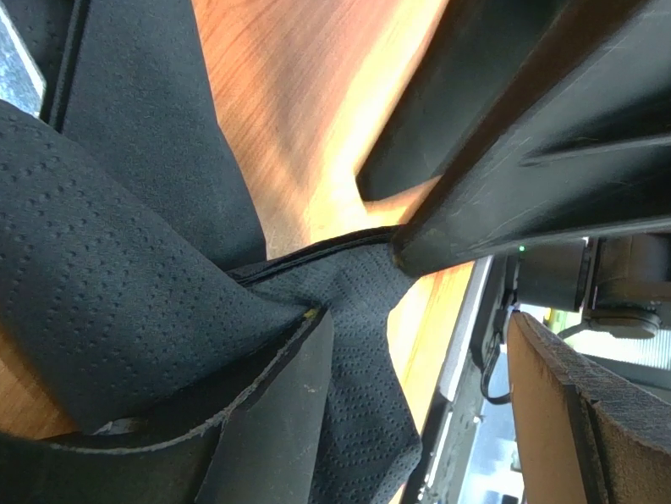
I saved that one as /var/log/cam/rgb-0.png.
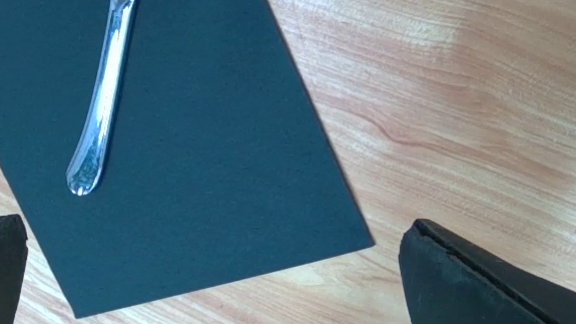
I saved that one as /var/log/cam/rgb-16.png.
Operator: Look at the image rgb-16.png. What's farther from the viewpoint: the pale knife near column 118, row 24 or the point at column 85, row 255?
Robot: The point at column 85, row 255.
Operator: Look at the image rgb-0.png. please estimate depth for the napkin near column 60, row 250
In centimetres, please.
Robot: 8.5 cm.
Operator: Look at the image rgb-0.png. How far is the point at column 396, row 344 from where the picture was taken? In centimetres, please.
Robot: 24.7 cm.
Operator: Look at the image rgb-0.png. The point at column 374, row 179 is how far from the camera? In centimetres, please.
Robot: 13.8 cm.
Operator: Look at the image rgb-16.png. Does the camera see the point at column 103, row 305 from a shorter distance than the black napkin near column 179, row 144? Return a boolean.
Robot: False
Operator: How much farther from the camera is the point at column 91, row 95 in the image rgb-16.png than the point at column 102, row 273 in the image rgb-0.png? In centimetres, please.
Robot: 23.7 cm.
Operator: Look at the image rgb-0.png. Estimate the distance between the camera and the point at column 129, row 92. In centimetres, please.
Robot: 9.7 cm.
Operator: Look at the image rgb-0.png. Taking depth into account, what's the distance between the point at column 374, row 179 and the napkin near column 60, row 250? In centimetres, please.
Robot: 7.5 cm.
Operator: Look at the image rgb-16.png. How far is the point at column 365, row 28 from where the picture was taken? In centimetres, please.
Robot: 26.6 cm.
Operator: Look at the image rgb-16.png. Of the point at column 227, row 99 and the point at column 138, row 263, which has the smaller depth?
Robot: The point at column 227, row 99.
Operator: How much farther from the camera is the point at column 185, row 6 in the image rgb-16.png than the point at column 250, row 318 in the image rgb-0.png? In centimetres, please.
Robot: 17.5 cm.
